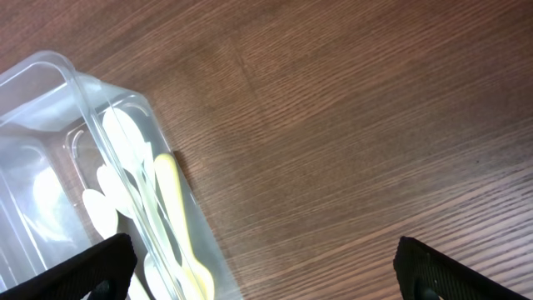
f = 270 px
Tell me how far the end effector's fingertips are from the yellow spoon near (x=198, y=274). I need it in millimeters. 192 mm
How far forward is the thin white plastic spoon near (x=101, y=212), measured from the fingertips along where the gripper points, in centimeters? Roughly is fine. 15 cm
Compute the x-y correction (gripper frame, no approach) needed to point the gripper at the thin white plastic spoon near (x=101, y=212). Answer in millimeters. 165 mm to the left / 99 mm down
